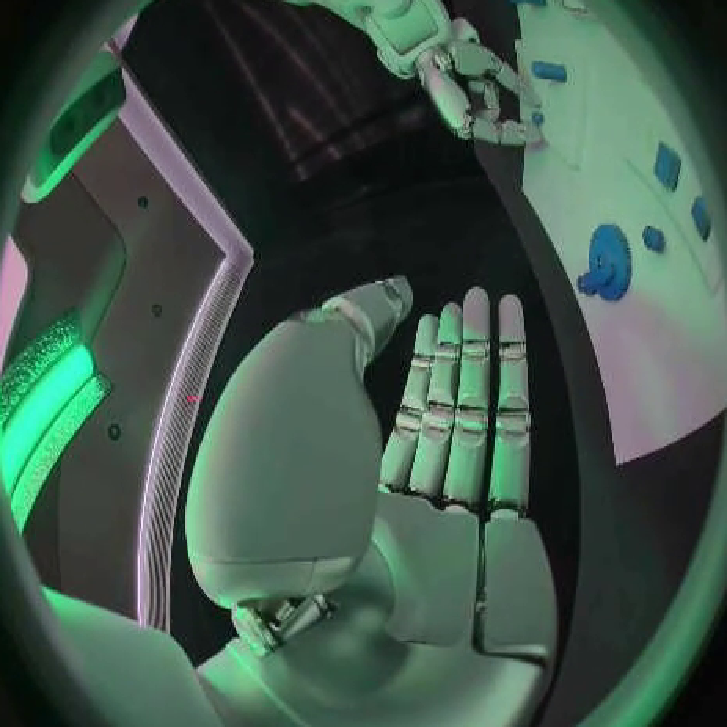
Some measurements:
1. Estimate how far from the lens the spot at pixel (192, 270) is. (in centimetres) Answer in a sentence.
I'd say 118 cm.
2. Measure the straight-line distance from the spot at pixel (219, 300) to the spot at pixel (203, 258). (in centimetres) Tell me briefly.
Looks like 29 cm.
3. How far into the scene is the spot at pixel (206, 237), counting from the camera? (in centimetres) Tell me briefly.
Approximately 125 cm.
